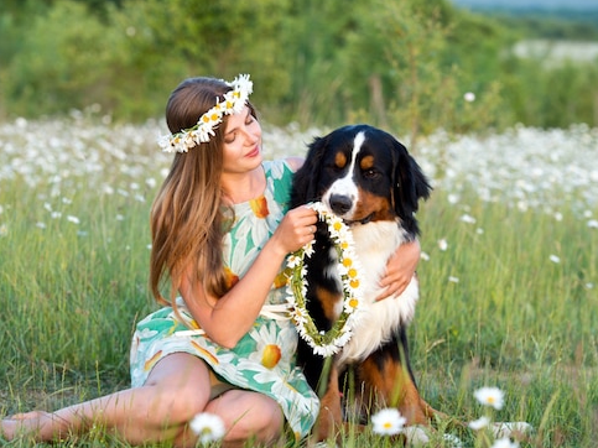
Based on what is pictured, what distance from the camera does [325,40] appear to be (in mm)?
23245

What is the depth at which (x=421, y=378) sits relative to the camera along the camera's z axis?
3.74 metres

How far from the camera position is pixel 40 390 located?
356 centimetres

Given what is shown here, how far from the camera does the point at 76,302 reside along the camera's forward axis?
13.2ft

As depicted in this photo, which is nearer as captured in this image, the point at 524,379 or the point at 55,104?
the point at 524,379

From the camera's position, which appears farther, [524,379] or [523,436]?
[524,379]

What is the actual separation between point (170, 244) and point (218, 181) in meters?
0.31

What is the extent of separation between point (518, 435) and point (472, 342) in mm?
1446

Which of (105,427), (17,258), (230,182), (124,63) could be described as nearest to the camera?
(105,427)

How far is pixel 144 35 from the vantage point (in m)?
17.2

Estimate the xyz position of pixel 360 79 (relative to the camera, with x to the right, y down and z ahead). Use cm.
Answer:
(124, -290, 1712)

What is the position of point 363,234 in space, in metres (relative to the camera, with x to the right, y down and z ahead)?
(0.24, 0.04, 3.24)

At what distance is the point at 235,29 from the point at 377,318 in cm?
1419

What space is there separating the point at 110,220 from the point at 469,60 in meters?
16.0

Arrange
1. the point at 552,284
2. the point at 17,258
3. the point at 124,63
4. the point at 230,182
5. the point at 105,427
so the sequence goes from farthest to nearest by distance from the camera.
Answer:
the point at 124,63 → the point at 552,284 → the point at 17,258 → the point at 230,182 → the point at 105,427

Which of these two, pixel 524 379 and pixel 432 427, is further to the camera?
pixel 524 379

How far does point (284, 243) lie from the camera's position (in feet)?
9.58

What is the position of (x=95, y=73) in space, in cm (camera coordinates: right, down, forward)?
(-449, -333, 1860)

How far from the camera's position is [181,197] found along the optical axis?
10.4 feet

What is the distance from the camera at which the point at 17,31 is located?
25566 mm

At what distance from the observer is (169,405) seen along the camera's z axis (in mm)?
2839

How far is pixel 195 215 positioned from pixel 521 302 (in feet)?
7.28

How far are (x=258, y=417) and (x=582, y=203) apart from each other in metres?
4.48
